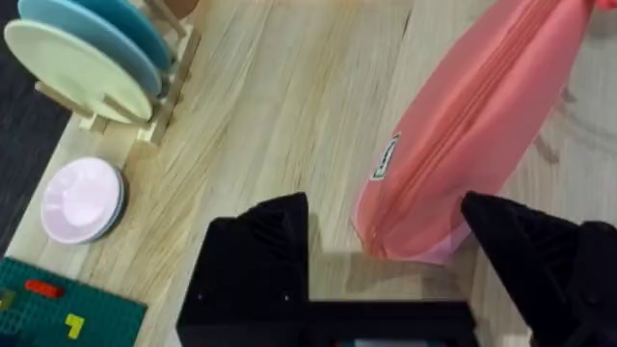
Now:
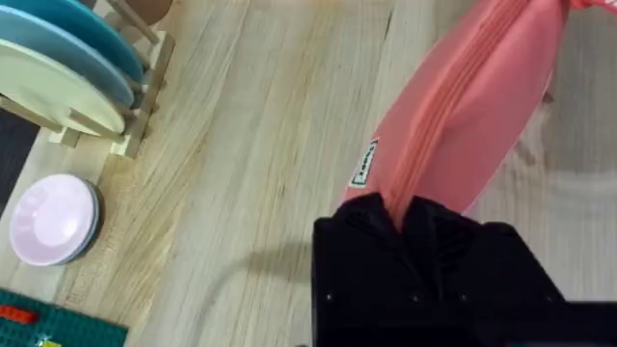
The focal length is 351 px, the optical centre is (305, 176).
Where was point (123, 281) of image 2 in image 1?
[144, 261]
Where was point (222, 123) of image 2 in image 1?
[243, 114]
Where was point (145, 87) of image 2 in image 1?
[171, 77]
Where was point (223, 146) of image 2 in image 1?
[243, 135]
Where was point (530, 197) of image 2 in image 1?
[543, 192]
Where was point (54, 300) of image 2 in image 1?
[79, 276]
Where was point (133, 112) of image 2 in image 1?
[160, 101]
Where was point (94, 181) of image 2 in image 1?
[120, 166]
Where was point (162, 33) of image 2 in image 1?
[189, 27]
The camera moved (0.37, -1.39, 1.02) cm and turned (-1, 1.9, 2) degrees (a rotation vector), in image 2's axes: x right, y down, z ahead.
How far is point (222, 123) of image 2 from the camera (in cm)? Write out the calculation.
Match in image 1: (243, 114)
Lens distortion: small
With the camera's turn undone = (243, 114) rotated by (1, -1.9, -2) degrees = (228, 110)
Parallax in y = 110 − 123 = -13 px
Pixels from centre = 110 − 176 = -66 px
Depth = (focal length × move down − pixels from centre × move ahead) ÷ parallax = (351 × (-1.39) − (-66) × 1.02) ÷ (-13) = (-487.89 − (-67.32)) ÷ (-13) = -420.57 ÷ (-13) = 32.4 cm
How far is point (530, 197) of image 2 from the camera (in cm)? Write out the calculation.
Match in image 1: (543, 192)
Lens distortion: small
With the camera's turn undone = (543, 192) rotated by (1, -1.9, -2) degrees = (527, 178)
Parallax in y = 178 − 197 = -19 px
Pixels from centre = 178 − 176 = 2 px
Depth = (focal length × move down − pixels from centre × move ahead) ÷ parallax = (351 × (-1.39) − 2 × 1.02) ÷ (-19) = (-487.89 − 2.04) ÷ (-19) = -489.93 ÷ (-19) = 25.8 cm
